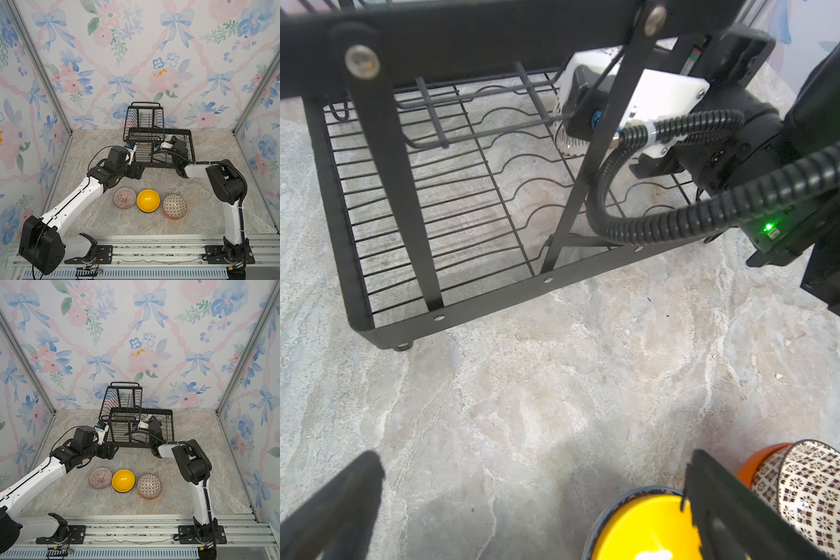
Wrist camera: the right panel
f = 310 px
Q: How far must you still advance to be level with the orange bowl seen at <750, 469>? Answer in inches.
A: About 3.9 in along the axis.
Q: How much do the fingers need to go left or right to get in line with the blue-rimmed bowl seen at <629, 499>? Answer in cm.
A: 6.9 cm right to line up with the blue-rimmed bowl seen at <629, 499>.
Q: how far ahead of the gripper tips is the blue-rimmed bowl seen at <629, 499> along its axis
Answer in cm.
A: Still 7.4 cm.
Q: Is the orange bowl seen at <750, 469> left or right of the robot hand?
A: That's right.
